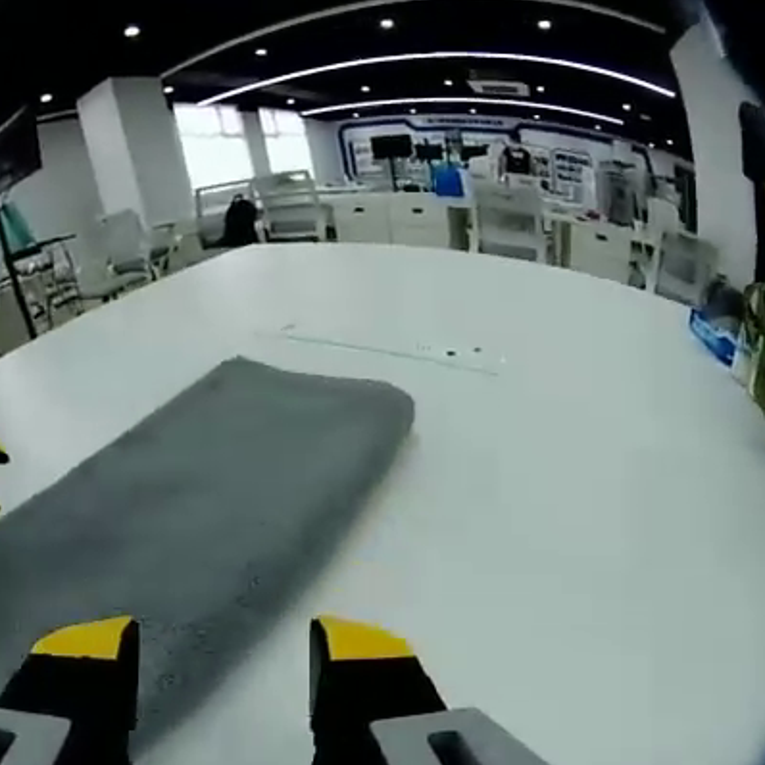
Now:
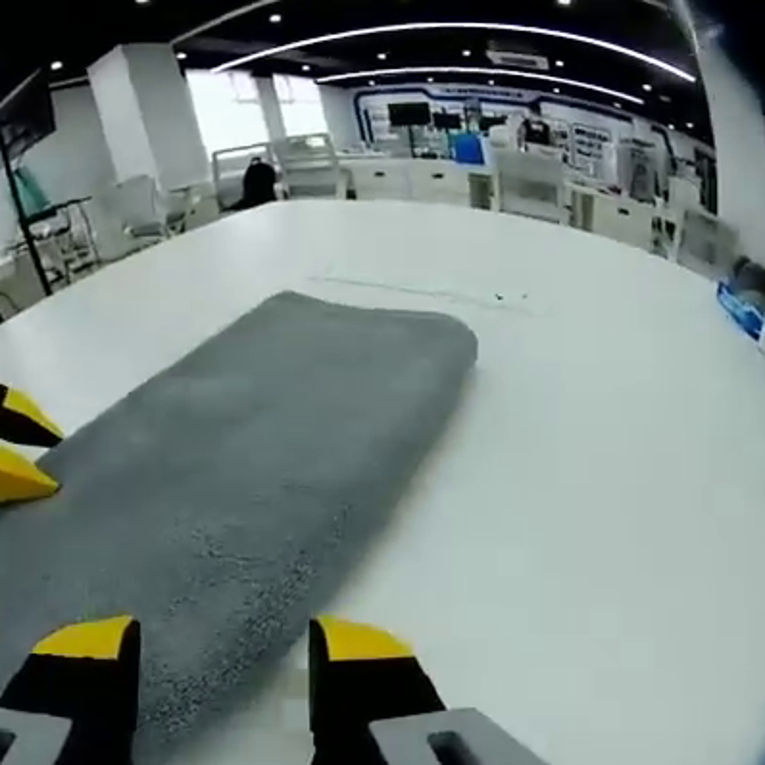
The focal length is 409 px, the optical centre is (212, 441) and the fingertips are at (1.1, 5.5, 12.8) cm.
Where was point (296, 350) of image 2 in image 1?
[241, 422]
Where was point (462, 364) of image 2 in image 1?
[397, 432]
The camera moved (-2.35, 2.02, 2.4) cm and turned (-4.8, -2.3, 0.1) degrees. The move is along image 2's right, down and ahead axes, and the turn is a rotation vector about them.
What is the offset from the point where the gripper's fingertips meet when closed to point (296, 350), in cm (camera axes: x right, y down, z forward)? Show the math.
In image 1: (241, 422)
Lens distortion: too large to triangulate
Depth by eye: about 25.7 cm
Right of the camera: about 5.5 cm
Down from the camera: about -5.9 cm
Offset = (right, down, depth) - fingertips = (5.5, -5.9, 25.7) - (1.1, 5.5, 12.8) = (4.4, -11.4, 12.9) cm
Between the fingers? no
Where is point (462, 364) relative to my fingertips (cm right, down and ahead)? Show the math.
In image 1: (397, 432)
Lens distortion: too large to triangulate
Depth by eye: about 21.2 cm
Right of the camera: about 15.2 cm
Down from the camera: about -4.7 cm
Offset = (right, down, depth) - fingertips = (15.2, -4.7, 21.2) - (1.1, 5.5, 12.8) = (14.1, -10.2, 8.4) cm
Between the fingers? no
